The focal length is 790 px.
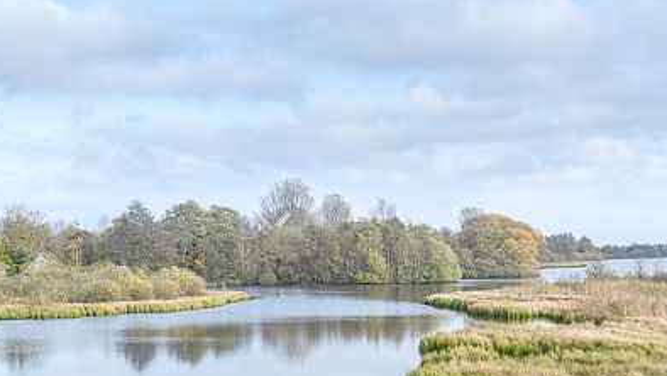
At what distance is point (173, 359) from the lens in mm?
20861

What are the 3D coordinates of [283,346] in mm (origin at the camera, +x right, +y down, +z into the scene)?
(-1584, 4893, 24078)

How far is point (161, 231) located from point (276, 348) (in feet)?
145

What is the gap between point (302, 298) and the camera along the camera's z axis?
50.1m

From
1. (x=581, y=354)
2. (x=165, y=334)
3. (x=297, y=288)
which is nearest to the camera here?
(x=581, y=354)

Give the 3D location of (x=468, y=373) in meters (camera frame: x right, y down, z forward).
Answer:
(2.55, 3.64, 15.70)

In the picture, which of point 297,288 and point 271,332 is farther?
point 297,288

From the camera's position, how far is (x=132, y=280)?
1873 inches

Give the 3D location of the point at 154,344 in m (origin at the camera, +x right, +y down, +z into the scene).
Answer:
(-5.73, 5.03, 24.55)

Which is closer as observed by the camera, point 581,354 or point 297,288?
point 581,354

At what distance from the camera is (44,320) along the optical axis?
34.7 m

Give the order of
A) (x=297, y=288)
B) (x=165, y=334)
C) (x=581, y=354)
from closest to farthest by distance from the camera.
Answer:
(x=581, y=354), (x=165, y=334), (x=297, y=288)

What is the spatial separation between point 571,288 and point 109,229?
38276 millimetres

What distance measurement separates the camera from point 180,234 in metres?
68.2

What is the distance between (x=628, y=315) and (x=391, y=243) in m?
45.0

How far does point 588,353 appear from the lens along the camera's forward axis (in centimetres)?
1759

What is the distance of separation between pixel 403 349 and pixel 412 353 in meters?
0.88

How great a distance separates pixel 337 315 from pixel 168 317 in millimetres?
8047

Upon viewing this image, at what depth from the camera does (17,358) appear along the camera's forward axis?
69.0 ft

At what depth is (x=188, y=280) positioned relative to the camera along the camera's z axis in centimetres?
5104

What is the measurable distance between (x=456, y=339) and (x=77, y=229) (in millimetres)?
54939

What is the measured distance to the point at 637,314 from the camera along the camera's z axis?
29031 millimetres
